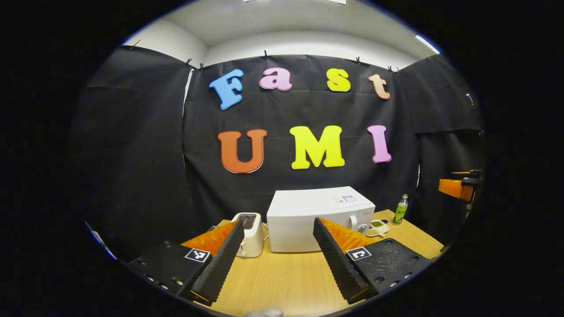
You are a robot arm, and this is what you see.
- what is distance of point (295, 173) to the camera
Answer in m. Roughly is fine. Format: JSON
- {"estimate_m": 0.87}
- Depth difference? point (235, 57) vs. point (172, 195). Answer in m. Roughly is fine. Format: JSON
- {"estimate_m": 0.16}
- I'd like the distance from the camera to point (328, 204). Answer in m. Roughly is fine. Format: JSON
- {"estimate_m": 0.49}
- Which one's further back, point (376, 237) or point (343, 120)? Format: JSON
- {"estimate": "point (343, 120)"}
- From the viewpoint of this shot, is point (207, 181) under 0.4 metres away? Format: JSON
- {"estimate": false}
